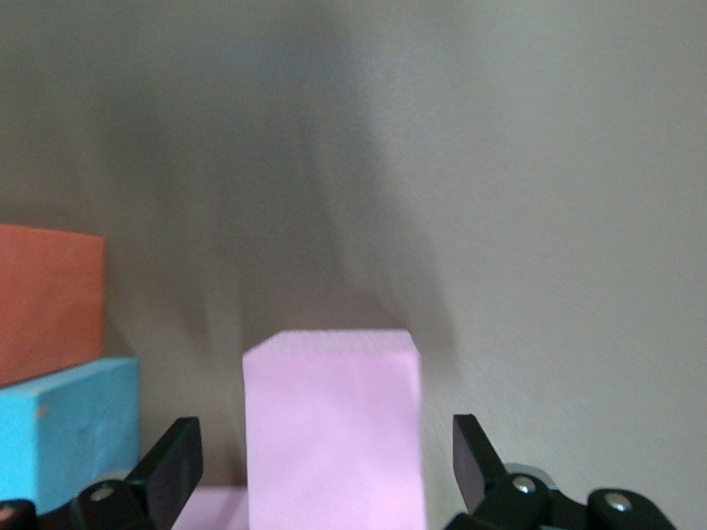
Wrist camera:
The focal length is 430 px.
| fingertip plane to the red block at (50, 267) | 1.9 cm |
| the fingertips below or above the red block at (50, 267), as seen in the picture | below |
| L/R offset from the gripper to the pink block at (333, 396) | right: 0.3 cm |
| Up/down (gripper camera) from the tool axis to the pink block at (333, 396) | up |
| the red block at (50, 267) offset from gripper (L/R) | left: 11.5 cm |
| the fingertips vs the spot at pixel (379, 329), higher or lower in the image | lower |
